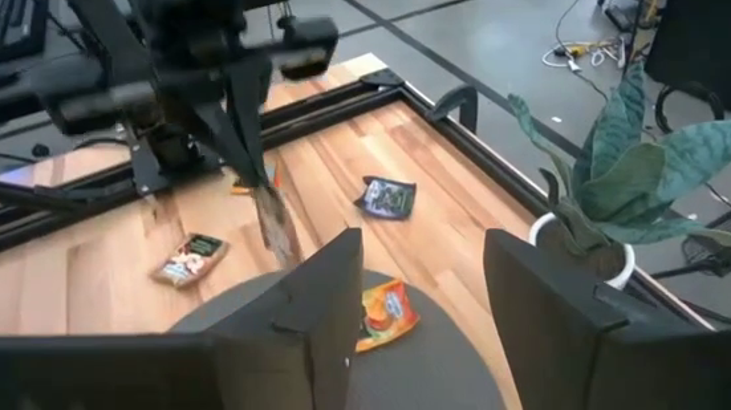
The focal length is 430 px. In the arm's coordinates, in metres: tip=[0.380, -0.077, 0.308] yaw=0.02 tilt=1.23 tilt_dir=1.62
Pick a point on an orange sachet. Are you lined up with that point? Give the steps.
Orange sachet: pixel (385, 311)
Where the gripper would land if lowered straight down: below the picture
Gap right in the picture: about -0.038 m
Gap up in the picture: about 0.174 m
Picture right, in the arm's axes = (cos(yaw), sin(yaw)) = (cos(0.02), sin(0.02)) = (1.000, 0.020)
Picture up, in the arm's axes = (-sin(yaw), cos(yaw)) = (-0.020, 1.000)
Move = gap right * picture right + gap up * picture up = -0.038 * (1.000, 0.020) + 0.174 * (-0.020, 1.000) = (-0.041, 0.173) m
New position = tip + move = (0.380, -0.077) + (-0.041, 0.173) = (0.339, 0.096) m
Length of the move = sqrt((-0.041)^2 + 0.173^2) = 0.178 m
Lined up (within 0.02 m)? 0.178 >= 0.02, so no
